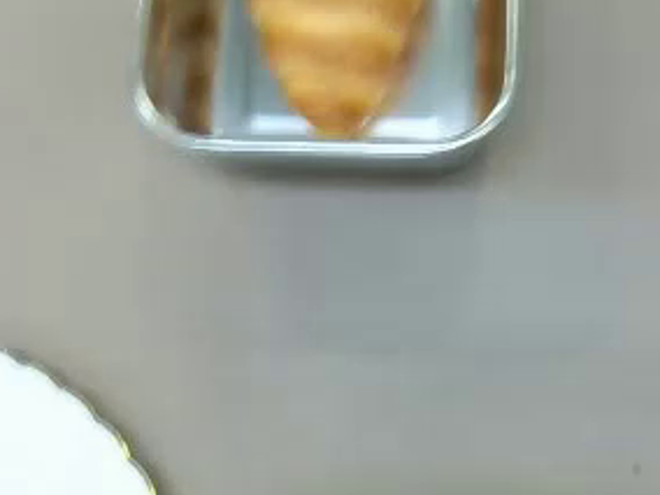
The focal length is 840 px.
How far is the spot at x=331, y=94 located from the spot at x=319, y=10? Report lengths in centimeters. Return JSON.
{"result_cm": 3.0}
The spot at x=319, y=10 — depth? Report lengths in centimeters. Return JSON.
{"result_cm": 28.6}
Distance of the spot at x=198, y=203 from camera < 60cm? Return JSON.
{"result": true}
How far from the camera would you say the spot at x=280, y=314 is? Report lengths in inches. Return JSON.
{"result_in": 12.3}
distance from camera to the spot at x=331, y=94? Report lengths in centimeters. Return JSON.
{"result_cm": 29.0}
